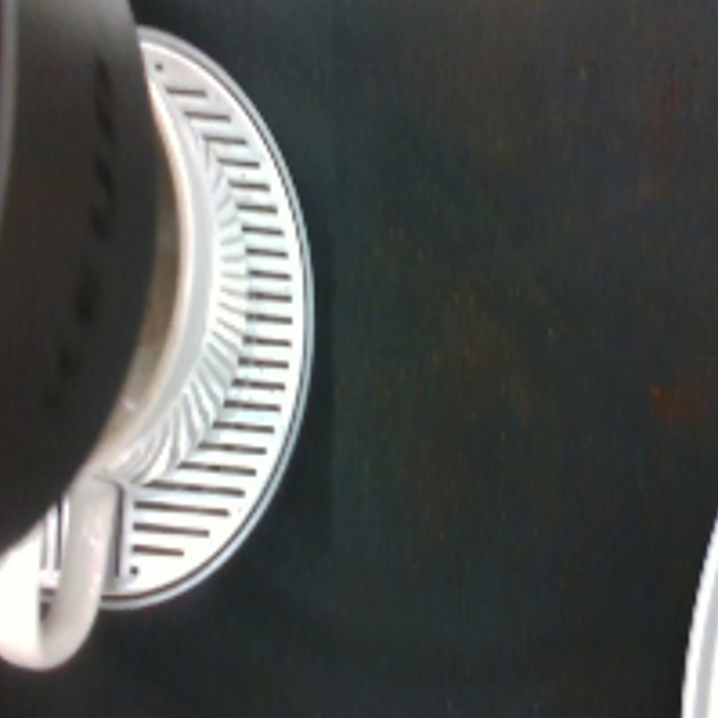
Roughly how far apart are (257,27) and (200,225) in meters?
0.119

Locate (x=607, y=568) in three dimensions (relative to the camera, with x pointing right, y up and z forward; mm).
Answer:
(103, -58, 364)

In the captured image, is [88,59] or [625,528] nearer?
[88,59]

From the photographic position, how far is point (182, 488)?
13.59 inches

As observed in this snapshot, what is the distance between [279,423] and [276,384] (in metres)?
0.010

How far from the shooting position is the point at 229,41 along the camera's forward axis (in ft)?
1.230

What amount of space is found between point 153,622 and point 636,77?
0.822ft

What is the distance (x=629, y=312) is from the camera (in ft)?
1.208

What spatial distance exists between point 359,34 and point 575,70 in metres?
0.092

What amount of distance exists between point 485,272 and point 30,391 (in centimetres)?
25.6

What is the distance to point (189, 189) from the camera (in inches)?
10.28

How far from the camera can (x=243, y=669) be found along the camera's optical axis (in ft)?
1.194

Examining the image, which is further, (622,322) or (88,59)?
(622,322)

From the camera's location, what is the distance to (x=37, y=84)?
0.406 ft

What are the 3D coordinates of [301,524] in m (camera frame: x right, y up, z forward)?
(-0.024, -0.046, 0.366)

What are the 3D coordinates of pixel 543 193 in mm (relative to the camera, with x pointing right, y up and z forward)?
(77, 46, 371)

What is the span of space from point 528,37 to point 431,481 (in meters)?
0.131

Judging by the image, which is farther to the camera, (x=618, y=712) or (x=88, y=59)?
(x=618, y=712)

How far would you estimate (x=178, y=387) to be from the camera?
0.940ft

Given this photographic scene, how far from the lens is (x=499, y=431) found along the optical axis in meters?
0.367

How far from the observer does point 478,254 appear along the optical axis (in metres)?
0.370
